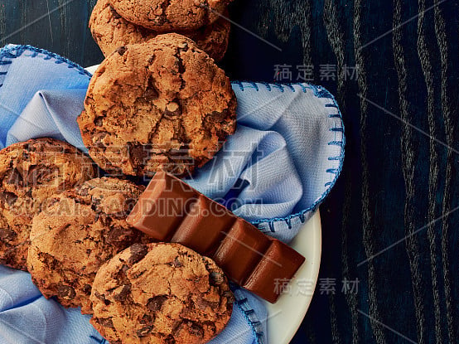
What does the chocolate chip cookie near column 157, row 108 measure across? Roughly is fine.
0.07 m
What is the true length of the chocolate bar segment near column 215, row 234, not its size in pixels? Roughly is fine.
0.08 m
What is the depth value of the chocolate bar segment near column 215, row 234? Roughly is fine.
0.33 m
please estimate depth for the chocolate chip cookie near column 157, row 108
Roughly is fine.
0.34 m
